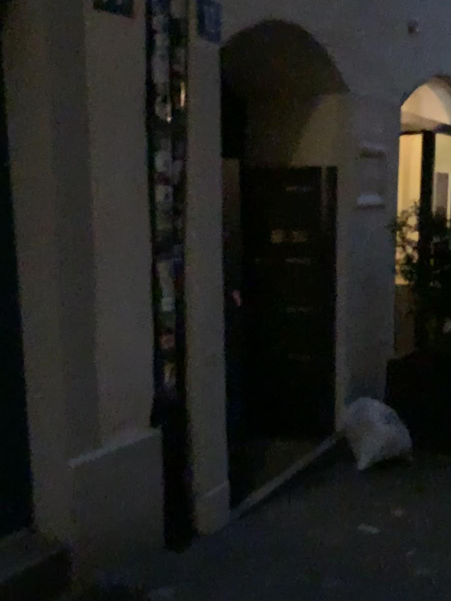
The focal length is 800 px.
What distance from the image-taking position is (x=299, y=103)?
495cm

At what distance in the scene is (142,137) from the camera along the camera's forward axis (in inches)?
120

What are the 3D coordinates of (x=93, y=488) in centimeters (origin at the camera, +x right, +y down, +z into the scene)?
(-48, 69, 292)

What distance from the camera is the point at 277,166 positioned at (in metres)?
5.00

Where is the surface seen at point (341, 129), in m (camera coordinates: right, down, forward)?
(0.70, -1.03, 4.90)

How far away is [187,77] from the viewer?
127 inches

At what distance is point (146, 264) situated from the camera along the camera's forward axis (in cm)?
312

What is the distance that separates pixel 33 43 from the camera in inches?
105

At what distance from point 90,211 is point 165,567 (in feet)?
4.65

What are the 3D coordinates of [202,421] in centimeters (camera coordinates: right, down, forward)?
(-10, 53, 351)

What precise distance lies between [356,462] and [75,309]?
2.64 meters

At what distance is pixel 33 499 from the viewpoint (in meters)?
2.89

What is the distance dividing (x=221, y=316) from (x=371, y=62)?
227 centimetres

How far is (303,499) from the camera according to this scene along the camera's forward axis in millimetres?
4162

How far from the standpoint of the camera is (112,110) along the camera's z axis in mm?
2900
